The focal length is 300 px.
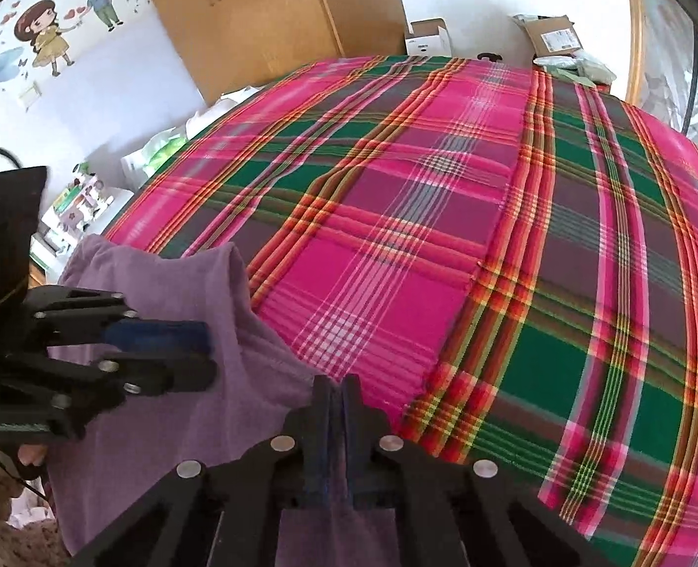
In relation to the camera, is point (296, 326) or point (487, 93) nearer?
point (296, 326)

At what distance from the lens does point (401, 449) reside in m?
0.07

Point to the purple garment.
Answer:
(158, 401)

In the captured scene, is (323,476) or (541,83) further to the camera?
(541,83)

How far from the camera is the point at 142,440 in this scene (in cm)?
12.0

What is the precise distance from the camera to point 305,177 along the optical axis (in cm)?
23.0

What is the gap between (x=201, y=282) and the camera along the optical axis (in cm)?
16.1

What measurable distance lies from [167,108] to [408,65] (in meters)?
1.24

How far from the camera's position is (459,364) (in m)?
0.12

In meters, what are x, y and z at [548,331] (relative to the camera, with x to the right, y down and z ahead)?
(0.094, 0.021, 0.118)

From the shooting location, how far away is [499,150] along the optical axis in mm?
200

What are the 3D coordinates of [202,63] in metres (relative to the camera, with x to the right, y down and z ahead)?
(-0.618, -0.976, 0.941)

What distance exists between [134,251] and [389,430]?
229 mm

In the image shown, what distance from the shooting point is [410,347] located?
5.19 inches

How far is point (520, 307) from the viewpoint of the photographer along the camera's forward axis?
0.13 metres

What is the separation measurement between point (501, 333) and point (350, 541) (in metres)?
0.11

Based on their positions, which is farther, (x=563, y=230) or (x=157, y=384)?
(x=563, y=230)

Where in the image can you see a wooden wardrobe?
[261, 11]

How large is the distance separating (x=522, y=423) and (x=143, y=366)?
0.16 meters
